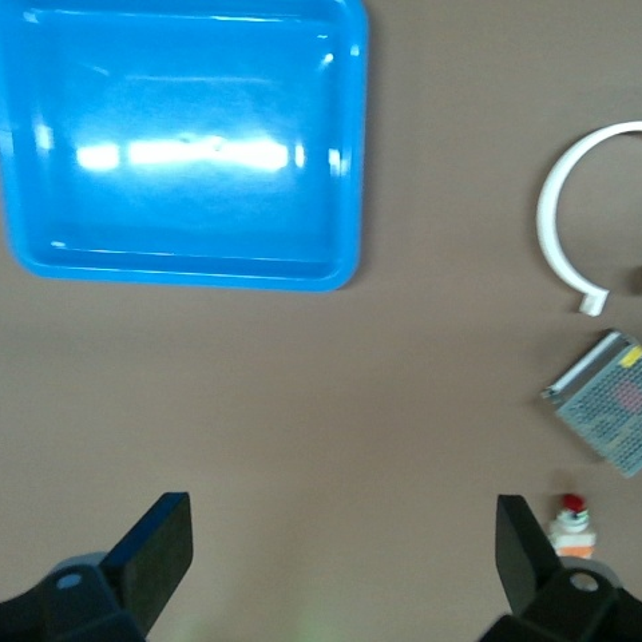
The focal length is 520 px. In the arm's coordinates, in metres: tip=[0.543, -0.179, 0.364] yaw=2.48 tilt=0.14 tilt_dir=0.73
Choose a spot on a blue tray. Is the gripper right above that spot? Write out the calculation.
Blue tray: pixel (179, 137)
Spot straight below the gripper: (374, 307)
Gap right in the picture ≈ -0.180 m
Gap up in the picture ≈ 0.166 m
Picture right, in the arm's axes = (cos(yaw), sin(yaw)) = (cos(2.48), sin(2.48)) = (-0.789, 0.614)
Picture up, in the arm's axes = (-sin(yaw), cos(yaw)) = (-0.614, -0.789)
Move = gap right × picture right + gap up × picture up = -0.180 × (-0.789, 0.614) + 0.166 × (-0.614, -0.789) = (0.040, -0.241) m
New position = tip + move = (0.543, -0.179) + (0.040, -0.241) = (0.583, -0.420) m
Length of the move = √(0.040² + (-0.241)²) = 0.244 m
Lined up (within 0.02 m)? 0.244 ≥ 0.02, so no
